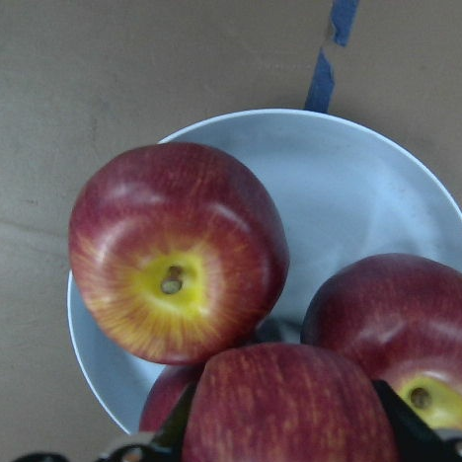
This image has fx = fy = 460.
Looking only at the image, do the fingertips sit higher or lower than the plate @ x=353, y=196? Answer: Lower.
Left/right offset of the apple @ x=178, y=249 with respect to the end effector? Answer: Left: 3.5 cm.
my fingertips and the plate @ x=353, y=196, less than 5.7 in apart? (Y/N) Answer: Y.
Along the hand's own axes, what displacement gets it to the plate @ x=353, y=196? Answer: Right: 3.3 cm / up: 7.1 cm / forward: 5.0 cm.
